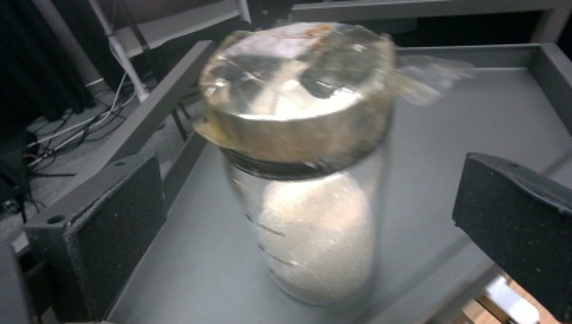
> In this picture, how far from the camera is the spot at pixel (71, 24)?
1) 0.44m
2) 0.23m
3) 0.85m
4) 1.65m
4
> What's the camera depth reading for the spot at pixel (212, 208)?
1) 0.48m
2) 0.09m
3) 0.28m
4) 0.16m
3
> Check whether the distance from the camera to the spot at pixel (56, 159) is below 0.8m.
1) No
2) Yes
1
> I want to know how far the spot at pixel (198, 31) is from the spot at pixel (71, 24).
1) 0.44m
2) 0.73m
2
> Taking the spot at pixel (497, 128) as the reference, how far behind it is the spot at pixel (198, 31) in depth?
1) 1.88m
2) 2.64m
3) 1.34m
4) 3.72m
3
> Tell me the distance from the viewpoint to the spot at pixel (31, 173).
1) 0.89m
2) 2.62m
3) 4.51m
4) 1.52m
4
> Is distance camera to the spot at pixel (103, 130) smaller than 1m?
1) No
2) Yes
1
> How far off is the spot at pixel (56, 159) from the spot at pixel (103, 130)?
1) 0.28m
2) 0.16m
1
